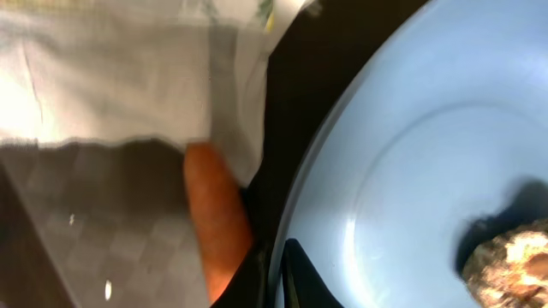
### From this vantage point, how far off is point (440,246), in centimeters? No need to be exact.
About 13 centimeters.

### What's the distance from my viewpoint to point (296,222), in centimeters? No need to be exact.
About 11 centimeters.

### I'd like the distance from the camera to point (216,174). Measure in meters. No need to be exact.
About 0.10 meters.

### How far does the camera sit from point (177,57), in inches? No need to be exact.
About 4 inches.

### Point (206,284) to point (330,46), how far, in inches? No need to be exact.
About 4 inches.

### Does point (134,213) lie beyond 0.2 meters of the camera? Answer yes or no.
No.

